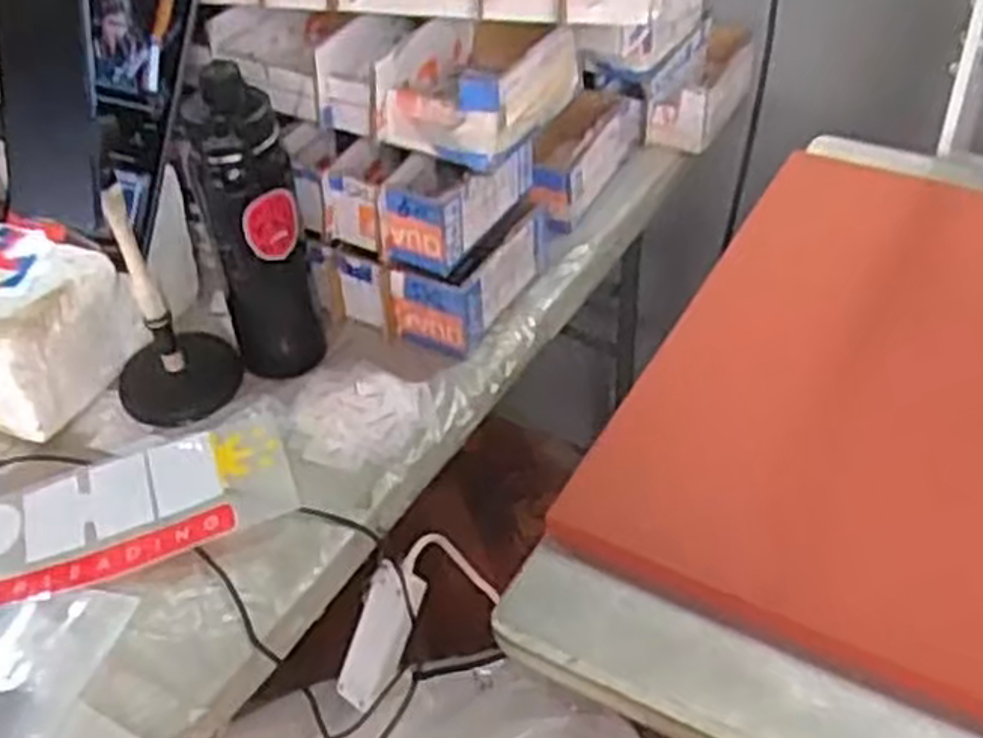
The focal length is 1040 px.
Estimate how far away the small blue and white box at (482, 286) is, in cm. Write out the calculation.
Edges: (392, 316), (549, 247)
Real size ≈ 16.2 cm
Apparent size = √((549 - 392)² + (316 - 247)²) = 171 px
Depth = focal length · real size / apparent size = 1040 · 16.2 / 171 = 98.5 cm
